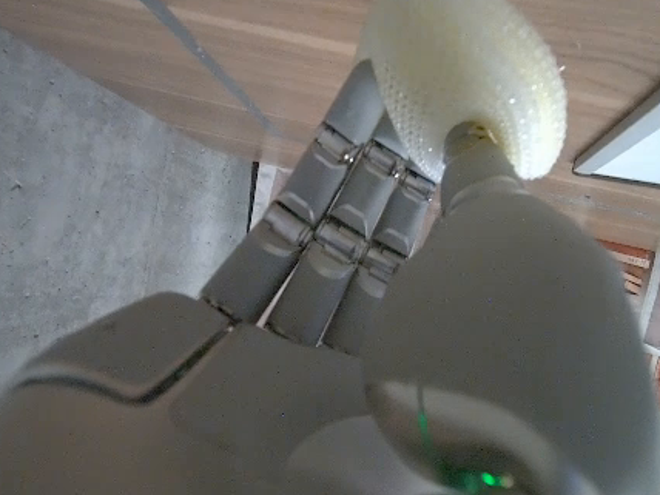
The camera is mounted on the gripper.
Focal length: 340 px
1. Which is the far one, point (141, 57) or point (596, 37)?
point (141, 57)
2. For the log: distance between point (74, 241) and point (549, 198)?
26.4 inches
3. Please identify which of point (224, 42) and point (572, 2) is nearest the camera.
point (572, 2)
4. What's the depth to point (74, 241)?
20.2 inches
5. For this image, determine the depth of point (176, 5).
9.6 inches
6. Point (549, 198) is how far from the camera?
18.5 inches
